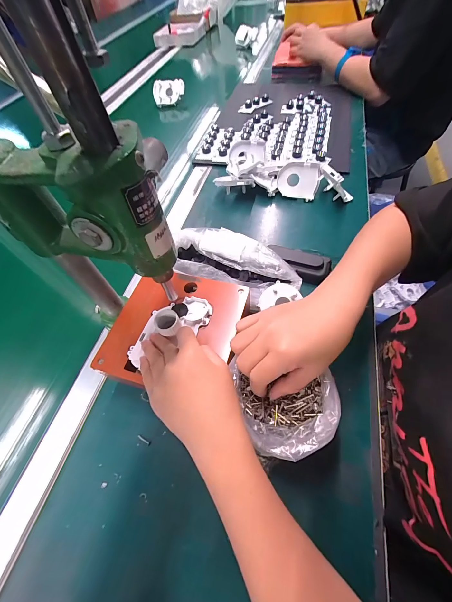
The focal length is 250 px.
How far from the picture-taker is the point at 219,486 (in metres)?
0.20

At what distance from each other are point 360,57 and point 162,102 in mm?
565

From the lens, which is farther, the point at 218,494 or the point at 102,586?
the point at 102,586

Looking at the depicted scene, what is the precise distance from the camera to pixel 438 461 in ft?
0.58

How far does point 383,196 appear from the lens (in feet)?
2.35

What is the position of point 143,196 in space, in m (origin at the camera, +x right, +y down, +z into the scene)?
(-0.055, -0.069, 0.169)

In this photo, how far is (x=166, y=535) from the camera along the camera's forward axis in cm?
25.8

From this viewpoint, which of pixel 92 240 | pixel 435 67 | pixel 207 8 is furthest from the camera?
pixel 207 8

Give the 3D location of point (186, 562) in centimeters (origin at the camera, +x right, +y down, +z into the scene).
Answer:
(-3.9, 25.5, 24.7)

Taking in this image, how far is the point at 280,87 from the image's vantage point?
2.626 ft

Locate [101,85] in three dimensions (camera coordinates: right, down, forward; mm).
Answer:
(-1011, -1757, 2063)

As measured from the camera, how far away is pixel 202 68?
128.2 centimetres

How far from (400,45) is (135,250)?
879mm

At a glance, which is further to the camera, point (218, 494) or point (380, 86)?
point (380, 86)

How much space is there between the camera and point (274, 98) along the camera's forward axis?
83.9cm

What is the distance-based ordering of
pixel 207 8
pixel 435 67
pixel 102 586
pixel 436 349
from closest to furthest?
pixel 436 349
pixel 102 586
pixel 435 67
pixel 207 8

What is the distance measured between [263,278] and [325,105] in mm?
605

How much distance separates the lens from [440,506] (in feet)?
0.55

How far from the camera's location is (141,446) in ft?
1.00

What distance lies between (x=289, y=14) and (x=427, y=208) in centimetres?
140.1

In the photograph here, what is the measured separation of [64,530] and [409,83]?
3.730ft

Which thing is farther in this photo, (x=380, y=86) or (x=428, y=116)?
(x=428, y=116)

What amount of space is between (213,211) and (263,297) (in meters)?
0.26
